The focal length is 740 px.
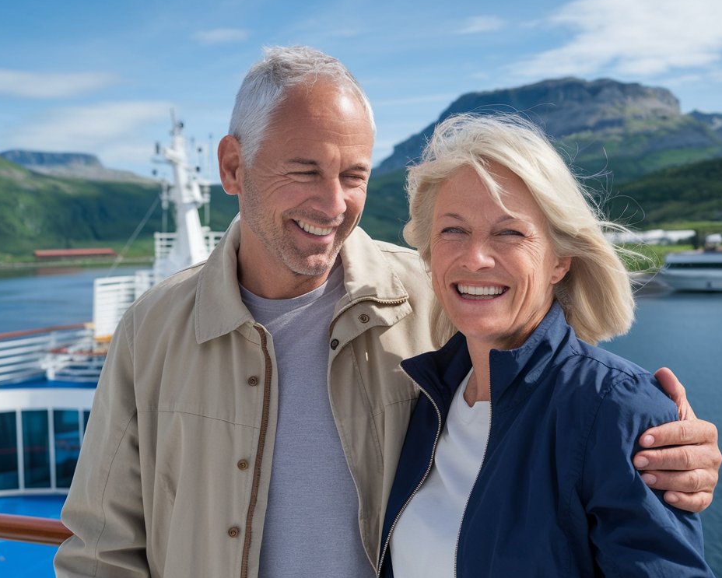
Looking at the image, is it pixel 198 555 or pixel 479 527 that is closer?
pixel 479 527

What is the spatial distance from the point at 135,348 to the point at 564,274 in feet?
2.75

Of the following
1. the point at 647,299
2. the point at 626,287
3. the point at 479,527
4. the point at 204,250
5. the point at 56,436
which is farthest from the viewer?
the point at 647,299

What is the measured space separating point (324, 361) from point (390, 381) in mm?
137

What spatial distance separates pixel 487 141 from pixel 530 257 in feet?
0.69

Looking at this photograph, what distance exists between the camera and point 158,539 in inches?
56.9

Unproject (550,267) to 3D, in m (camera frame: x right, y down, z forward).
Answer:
(0.33, -0.04, 1.28)

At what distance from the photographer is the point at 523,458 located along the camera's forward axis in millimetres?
1099

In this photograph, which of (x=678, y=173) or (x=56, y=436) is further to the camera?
(x=678, y=173)

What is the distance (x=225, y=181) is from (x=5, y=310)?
82.3 metres

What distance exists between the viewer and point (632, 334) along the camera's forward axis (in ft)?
122

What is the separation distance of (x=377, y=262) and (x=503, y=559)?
0.67 m

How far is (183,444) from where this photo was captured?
139 centimetres

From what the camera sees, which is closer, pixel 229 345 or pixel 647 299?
pixel 229 345

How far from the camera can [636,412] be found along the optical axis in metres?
1.00

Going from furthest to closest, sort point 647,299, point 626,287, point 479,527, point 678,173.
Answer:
point 678,173
point 647,299
point 626,287
point 479,527

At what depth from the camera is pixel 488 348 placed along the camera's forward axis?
1.30 meters

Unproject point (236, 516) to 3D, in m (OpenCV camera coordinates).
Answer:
(-0.23, 0.42, 1.36)

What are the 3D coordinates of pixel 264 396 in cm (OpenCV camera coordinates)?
(-18, 21, 141)

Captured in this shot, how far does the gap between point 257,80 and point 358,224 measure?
35cm

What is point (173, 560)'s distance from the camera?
139 centimetres

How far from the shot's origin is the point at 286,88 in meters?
1.40

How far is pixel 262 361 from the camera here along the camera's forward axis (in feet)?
4.67
